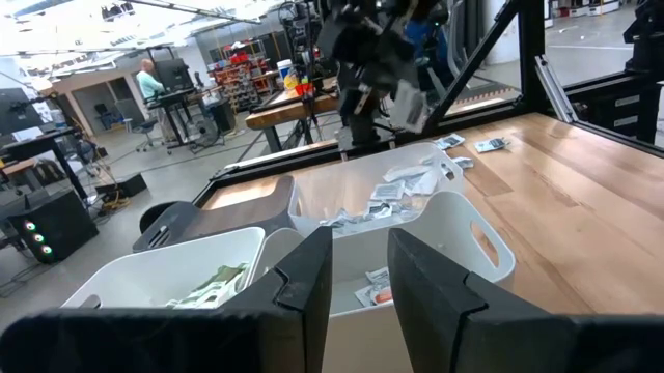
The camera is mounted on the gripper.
[request] Estimate the distance from the camera to the surface at (x=619, y=273).
A) 37.5 in B) 11.4 in C) 20.7 in
[reply] B)
[request] Measure how far the surface at (x=460, y=86) and the surface at (x=418, y=196) are from each other.
A) 15.3 in B) 24.1 in
[reply] A)
[request] Checking: how far is the surface at (x=160, y=74) from the surface at (x=619, y=273)?
A) 280.9 in B) 131.9 in C) 90.4 in D) 192.5 in
[reply] D)
